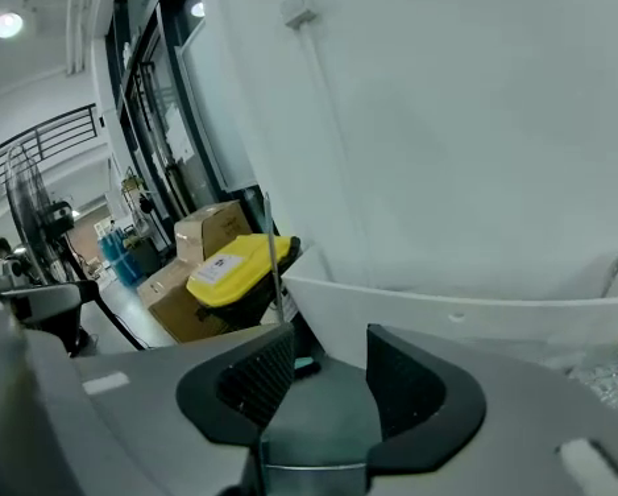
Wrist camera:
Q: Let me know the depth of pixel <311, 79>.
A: 42.3 cm
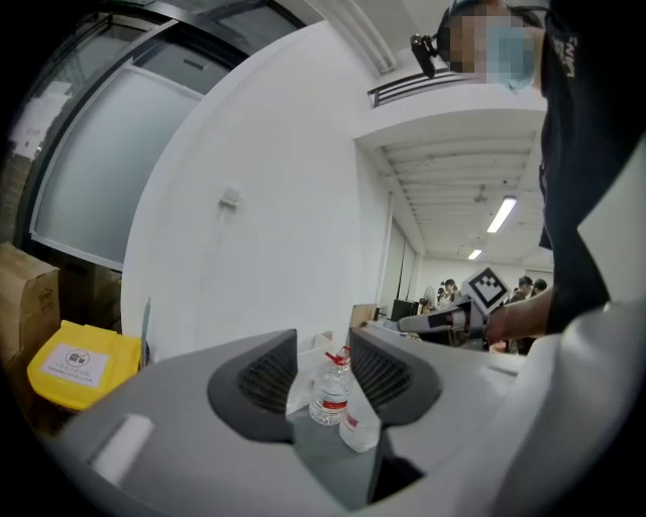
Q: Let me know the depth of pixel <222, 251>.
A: 62.5 cm
